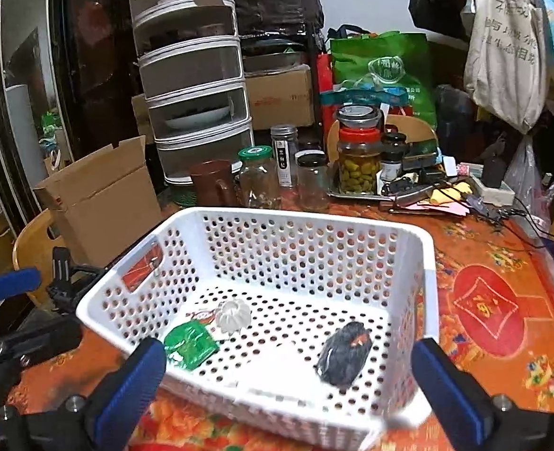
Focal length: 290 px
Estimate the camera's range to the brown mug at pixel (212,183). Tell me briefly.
The camera is separated from the brown mug at pixel (212,183) by 54.3 cm.
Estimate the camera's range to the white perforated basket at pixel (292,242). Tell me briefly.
The camera is separated from the white perforated basket at pixel (292,242) by 34.4 cm.
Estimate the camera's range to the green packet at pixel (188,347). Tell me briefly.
The camera is separated from the green packet at pixel (188,347) by 30.3 cm.
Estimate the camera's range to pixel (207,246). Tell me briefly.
The camera is separated from pixel (207,246) by 38.8 cm.
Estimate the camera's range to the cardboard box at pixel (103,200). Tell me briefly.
The camera is separated from the cardboard box at pixel (103,200) by 48.0 cm.
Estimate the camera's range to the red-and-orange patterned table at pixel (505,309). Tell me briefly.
The camera is separated from the red-and-orange patterned table at pixel (505,309) by 29.6 cm.
